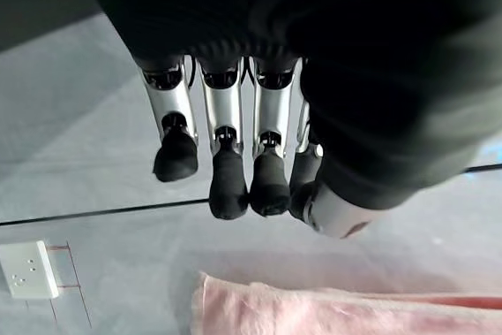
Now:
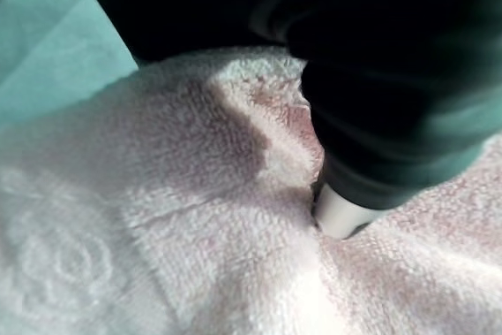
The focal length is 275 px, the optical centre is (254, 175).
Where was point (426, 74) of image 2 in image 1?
on the gripper
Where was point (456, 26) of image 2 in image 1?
on the gripper
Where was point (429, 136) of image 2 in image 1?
on the gripper
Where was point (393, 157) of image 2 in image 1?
on the gripper
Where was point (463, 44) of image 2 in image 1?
on the gripper
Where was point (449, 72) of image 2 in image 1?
on the gripper
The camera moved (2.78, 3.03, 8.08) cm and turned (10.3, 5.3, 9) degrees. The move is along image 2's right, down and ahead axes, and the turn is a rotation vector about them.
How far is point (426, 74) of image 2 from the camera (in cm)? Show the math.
Match in image 1: it moves with the camera, so can't triangulate
Depth ≈ 4.8 cm
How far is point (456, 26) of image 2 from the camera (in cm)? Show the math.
Match in image 1: it moves with the camera, so can't triangulate
Depth ≈ 4.2 cm
